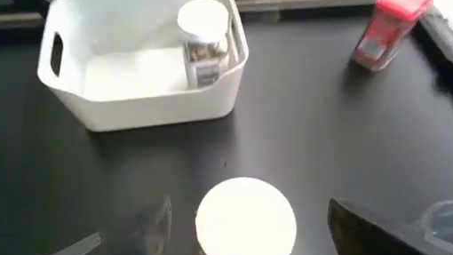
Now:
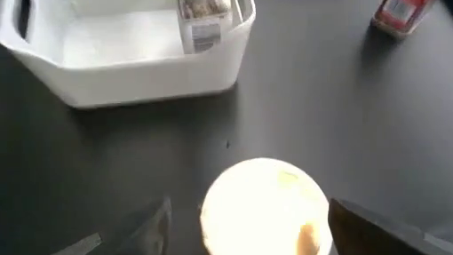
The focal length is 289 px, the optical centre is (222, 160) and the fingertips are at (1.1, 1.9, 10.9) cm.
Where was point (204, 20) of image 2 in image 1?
[206, 62]
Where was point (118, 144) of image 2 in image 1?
[129, 162]
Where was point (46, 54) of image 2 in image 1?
[75, 89]
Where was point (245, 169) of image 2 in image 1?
[235, 182]
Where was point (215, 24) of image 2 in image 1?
[215, 65]
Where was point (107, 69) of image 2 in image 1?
[125, 101]
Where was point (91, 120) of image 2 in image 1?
[106, 141]
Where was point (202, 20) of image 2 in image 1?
[204, 62]
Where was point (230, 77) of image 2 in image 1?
[227, 106]
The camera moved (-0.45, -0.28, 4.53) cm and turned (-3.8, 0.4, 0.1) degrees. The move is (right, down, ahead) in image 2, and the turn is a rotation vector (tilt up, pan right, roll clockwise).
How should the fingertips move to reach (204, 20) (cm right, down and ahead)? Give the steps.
In image 1: (206, 62)
Lens distortion: small
Without the rotation = (206, 62) rotated by (3.8, -0.4, -0.1) degrees = (203, 40)
Disparity in y = 40 - 20 = 20 px
Pixels from centre = 40 - 160 = -120 px
Depth = (focal length * move down - pixels from centre * move ahead) / disparity = (289 * (-0.28) - (-120) * 4.53) / 20 = (-80.92 - (-543.6)) / 20 = 462.68 / 20 = 23.1 cm
Right of the camera = (x - centre x) * depth / focal length = (204 - 222) * 23.1 / 289 = -1.4 cm
Down from the camera = (y - centre y) * depth / focal length = (20 - 160) * 23.1 / 289 = -11.2 cm
Offset = (right, down, depth) - fingertips = (-1.4, -11.2, 23.1) - (1.1, 1.9, 10.9) = (-2.5, -13.1, 12.2) cm
If I closed now, would that point be between the fingertips? no
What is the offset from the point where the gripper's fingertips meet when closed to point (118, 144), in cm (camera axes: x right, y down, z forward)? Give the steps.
In image 1: (129, 162)
Lens distortion: small
Without the rotation = (129, 162) rotated by (3.8, -0.4, -0.1) degrees = (127, 143)
Disparity in x = 127 - 118 = 9 px, too small to triangulate
Depth: about 27.7 cm
Right of the camera = (x - centre x) * depth / focal length = (118 - 222) * 27.7 / 289 = -10.0 cm
Down from the camera = (y - centre y) * depth / focal length = (144 - 160) * 27.7 / 289 = -1.5 cm
Offset = (right, down, depth) - fingertips = (-10.0, -1.5, 27.7) - (1.1, 1.9, 10.9) = (-11.1, -3.4, 16.8) cm
If I closed now, would that point be between the fingertips? no
